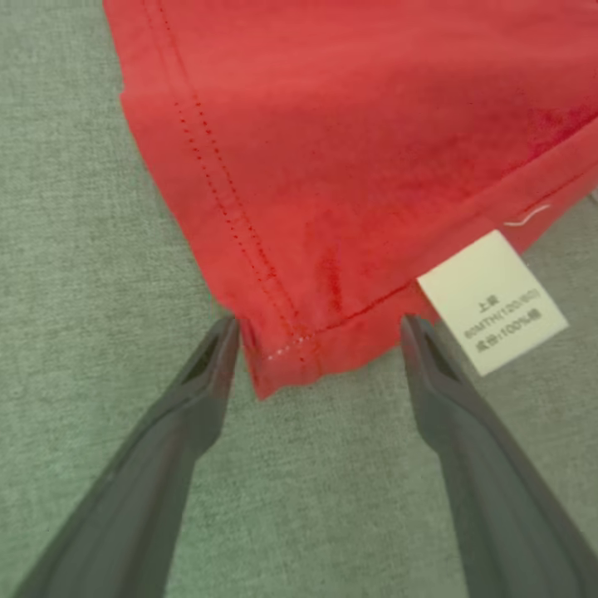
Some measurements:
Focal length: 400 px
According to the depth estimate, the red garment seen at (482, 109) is 131 mm from the camera.
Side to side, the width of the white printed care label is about 27 mm.
